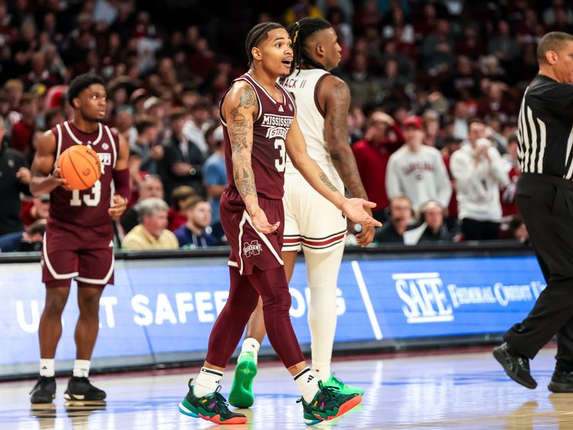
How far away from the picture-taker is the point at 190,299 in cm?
1981

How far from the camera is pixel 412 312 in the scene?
71.1 feet

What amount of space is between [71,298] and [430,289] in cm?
459

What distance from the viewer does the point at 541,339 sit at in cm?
1450

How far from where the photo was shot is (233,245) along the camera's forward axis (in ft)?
40.2

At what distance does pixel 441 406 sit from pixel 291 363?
163 centimetres

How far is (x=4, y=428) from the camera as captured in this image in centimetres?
1219

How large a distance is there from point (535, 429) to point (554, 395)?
3.07m

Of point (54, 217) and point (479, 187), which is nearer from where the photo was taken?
point (54, 217)

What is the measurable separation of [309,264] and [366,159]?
629 inches

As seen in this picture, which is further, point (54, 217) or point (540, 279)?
point (540, 279)

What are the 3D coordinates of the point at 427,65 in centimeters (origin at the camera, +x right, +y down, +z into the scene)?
(295, -314, 4487)

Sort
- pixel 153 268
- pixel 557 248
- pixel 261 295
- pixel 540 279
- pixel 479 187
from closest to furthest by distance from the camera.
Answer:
pixel 261 295 → pixel 557 248 → pixel 153 268 → pixel 540 279 → pixel 479 187

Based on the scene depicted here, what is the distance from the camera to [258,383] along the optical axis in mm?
16532

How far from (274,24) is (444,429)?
271 centimetres

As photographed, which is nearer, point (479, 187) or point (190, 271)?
point (190, 271)

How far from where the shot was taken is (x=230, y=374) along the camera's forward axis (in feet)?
59.3

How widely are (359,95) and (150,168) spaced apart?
41.0ft

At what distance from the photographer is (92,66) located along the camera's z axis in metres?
35.4

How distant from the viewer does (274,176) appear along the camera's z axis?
41.0 ft

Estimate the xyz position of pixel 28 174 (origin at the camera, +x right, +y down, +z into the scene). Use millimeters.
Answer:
(-2443, -384, 20238)

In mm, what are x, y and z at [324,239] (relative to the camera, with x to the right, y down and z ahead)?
(236, 152, 13320)

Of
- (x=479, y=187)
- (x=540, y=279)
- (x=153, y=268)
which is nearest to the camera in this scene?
(x=153, y=268)
